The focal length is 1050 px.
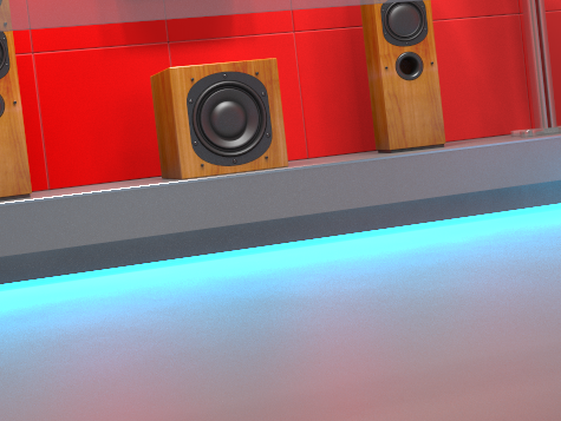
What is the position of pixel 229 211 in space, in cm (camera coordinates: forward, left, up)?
(321, 15, 0)

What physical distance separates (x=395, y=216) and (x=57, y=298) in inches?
51.5

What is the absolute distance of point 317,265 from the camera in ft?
9.19

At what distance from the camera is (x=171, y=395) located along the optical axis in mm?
1541

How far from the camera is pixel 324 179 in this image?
10.8 ft

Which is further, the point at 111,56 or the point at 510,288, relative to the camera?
the point at 111,56

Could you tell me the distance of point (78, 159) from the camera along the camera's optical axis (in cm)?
385

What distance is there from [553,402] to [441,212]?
2.37m

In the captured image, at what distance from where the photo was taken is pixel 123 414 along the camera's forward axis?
1464 mm

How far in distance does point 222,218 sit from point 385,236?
1.74 feet

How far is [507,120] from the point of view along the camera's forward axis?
436 cm

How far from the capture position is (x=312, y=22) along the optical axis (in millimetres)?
4088

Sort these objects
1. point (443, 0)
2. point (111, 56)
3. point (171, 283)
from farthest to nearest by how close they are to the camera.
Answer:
point (443, 0) > point (111, 56) > point (171, 283)

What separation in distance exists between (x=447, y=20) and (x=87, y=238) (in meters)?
1.92

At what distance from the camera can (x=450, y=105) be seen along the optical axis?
4274mm

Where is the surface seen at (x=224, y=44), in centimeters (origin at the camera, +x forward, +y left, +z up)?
(399, 21, 64)

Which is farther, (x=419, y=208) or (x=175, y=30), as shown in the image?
(x=175, y=30)

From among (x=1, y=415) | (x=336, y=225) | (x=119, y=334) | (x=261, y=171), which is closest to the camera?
(x=1, y=415)

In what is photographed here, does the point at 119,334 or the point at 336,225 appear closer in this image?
the point at 119,334

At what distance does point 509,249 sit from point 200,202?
3.19 feet

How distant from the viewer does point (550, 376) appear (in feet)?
4.60

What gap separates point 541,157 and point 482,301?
5.32 feet

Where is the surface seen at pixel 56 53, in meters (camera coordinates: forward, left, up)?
(3.81, 0.82, 0.57)
